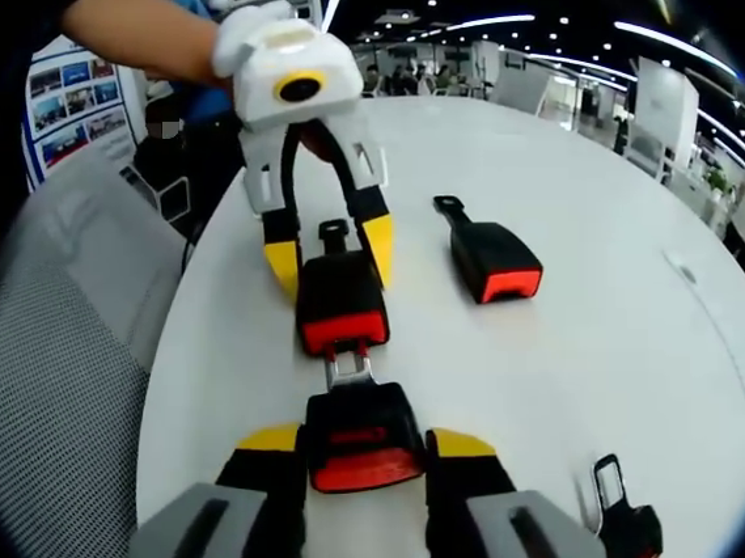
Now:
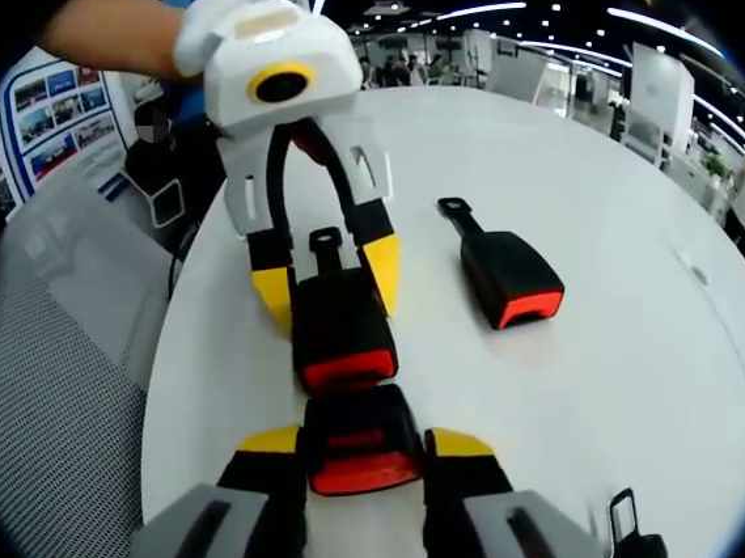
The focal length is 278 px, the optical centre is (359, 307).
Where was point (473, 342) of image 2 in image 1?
[459, 315]
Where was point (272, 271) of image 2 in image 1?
[283, 244]
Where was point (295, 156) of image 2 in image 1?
[303, 156]
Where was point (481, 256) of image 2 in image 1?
[467, 241]
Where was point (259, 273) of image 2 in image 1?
[271, 245]
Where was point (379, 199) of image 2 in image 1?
[376, 186]
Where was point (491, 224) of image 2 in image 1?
[480, 218]
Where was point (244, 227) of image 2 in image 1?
[259, 206]
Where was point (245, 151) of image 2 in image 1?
[263, 143]
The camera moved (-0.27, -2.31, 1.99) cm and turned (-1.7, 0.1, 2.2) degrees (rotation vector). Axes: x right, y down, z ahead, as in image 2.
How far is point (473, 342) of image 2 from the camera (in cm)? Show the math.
Match in image 1: (459, 315)
Lens distortion: small
With the camera's turn undone = (459, 315) rotated by (1.7, -0.1, -2.2) degrees = (459, 303)
Disparity in y = 303 - 342 = -39 px
Pixels from centre = 303 - 307 = -4 px
Depth = (focal length × move down - pixels from centre × move ahead) / disparity = (278 × (-2.31) - (-4) × 1.99) / (-39) = (-642.18 - (-7.96)) / (-39) = -634.22 / (-39) = 16.3 cm
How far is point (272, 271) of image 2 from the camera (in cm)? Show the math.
Match in image 1: (283, 244)
Lens distortion: small
With the camera's turn undone = (283, 244) rotated by (1.7, -0.1, -2.2) degrees = (279, 238)
Disparity in y = 238 - 271 = -33 px
Pixels from centre = 238 - 307 = -69 px
Depth = (focal length × move down - pixels from centre × move ahead) / disparity = (278 × (-2.31) - (-69) × 1.99) / (-33) = (-642.18 - (-137.31)) / (-33) = -504.87 / (-33) = 15.3 cm
